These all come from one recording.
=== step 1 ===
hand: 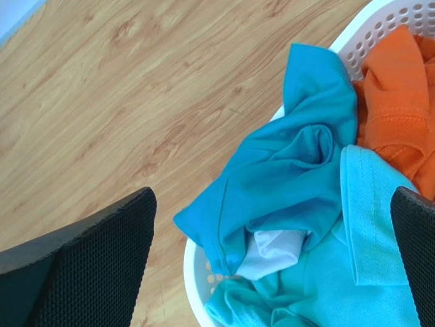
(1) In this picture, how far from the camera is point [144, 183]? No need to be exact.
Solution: 20 inches
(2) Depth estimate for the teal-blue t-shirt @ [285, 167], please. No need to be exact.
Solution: 12 inches
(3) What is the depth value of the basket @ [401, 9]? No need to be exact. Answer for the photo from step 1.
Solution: 12 inches
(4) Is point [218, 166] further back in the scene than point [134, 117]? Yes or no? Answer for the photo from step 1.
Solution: no
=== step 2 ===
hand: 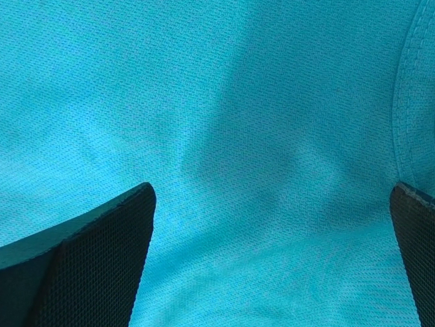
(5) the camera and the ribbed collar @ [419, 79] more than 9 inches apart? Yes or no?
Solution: no
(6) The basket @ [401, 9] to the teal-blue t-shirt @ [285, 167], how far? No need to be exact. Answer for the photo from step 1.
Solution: 6 inches
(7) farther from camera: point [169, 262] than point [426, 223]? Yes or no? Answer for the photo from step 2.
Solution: yes
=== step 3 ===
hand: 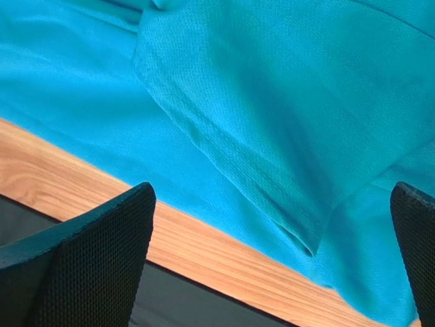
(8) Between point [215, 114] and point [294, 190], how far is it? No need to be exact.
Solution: 2 inches
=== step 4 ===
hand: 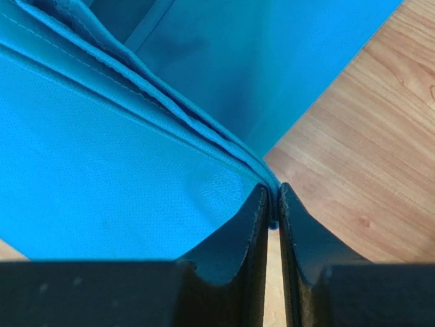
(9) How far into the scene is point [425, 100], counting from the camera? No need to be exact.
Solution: 9 inches
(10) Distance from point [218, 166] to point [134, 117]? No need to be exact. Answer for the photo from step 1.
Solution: 6 inches
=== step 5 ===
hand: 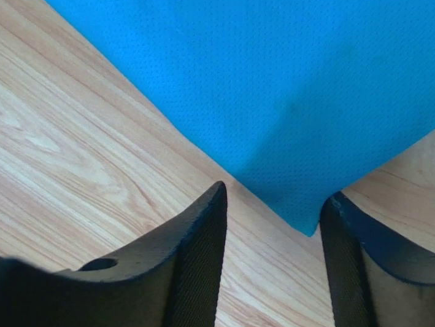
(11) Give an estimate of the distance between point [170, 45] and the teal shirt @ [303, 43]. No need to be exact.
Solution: 2 inches
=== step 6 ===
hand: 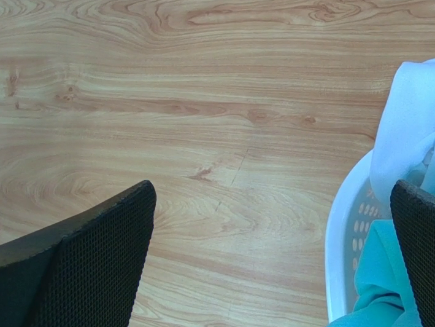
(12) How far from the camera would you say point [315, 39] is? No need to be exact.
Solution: 13 inches
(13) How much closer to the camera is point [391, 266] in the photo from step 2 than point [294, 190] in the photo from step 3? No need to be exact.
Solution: 2 inches
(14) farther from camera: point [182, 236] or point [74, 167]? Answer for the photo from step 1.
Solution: point [74, 167]
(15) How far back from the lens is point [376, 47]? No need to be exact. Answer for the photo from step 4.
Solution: 9 inches
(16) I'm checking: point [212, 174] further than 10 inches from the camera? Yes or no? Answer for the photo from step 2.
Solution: no
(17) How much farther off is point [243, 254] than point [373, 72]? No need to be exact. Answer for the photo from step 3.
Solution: 3 inches
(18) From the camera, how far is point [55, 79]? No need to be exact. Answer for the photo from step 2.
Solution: 7 inches
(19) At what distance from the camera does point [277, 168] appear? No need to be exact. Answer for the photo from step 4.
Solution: 10 inches
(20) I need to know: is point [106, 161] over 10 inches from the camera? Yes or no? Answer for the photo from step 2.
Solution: no
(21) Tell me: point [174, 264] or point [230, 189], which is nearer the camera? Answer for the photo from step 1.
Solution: point [230, 189]
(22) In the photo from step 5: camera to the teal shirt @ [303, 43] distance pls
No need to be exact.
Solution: 5 inches
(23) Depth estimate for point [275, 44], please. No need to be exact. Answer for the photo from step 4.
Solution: 9 inches
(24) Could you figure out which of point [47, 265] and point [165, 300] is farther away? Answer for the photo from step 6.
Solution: point [165, 300]
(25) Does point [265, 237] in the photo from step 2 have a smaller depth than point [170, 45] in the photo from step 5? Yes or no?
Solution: no
